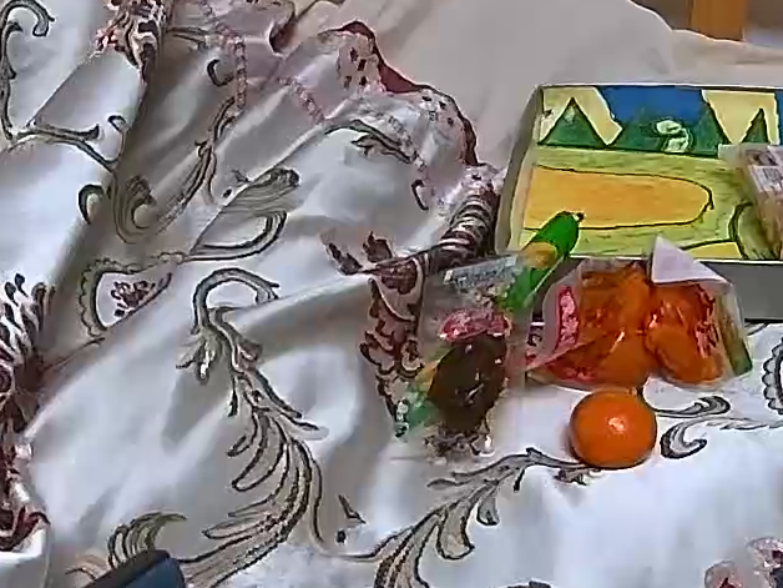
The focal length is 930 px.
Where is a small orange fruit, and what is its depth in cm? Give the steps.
Location: (610, 425)
Endpoints: (569, 428), (655, 428)
Size in pixels = 655 - 569 = 86 px
Actual size ~ 3.4 cm
Distance = focal length * actual size / size in pixels = 930 * 3.4 / 86 = 36.8 cm
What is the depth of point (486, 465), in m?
0.34
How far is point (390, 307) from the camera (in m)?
0.41
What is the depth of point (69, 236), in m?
0.37
